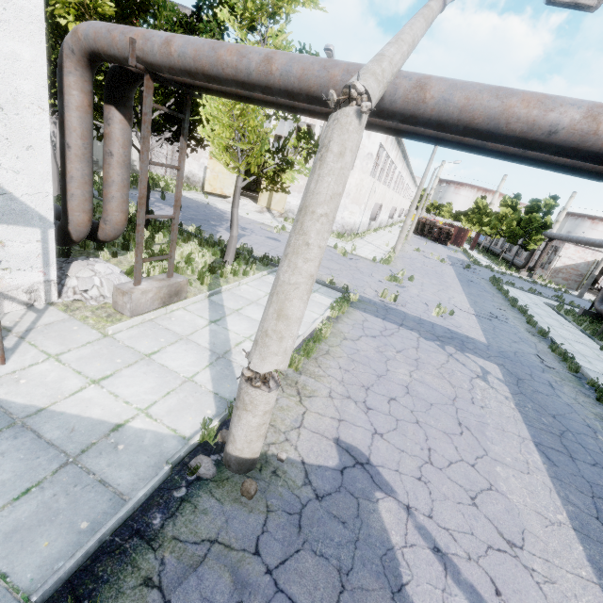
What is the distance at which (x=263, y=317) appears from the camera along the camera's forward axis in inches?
140

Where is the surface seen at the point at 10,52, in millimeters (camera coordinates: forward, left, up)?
(4613, 4447, 3813)

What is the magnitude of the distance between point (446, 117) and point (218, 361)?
553cm

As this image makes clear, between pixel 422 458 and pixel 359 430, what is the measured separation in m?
1.13

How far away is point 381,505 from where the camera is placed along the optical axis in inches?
165

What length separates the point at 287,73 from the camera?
4.29 metres

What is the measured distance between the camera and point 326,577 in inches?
128

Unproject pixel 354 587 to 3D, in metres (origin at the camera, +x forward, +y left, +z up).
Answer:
(3.24, -0.57, -3.07)

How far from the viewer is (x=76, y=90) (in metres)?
5.95

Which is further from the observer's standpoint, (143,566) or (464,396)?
(464,396)

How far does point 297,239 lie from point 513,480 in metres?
5.69

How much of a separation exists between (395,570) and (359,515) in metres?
0.65

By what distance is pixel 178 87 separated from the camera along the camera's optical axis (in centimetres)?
602

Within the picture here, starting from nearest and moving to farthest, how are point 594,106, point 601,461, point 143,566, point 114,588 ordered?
point 114,588 < point 143,566 < point 594,106 < point 601,461

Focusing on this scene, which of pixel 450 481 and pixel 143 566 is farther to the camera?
pixel 450 481

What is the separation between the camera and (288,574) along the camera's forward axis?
319cm

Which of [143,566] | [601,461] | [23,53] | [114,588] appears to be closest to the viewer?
[114,588]

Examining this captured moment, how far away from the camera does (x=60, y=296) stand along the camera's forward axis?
6.82 meters

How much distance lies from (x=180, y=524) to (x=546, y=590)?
4.53 m

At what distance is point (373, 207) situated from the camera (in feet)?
107

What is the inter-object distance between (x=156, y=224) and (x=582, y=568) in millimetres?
15985

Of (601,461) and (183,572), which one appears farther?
(601,461)

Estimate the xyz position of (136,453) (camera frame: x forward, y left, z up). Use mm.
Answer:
(3955, 2169, -1996)
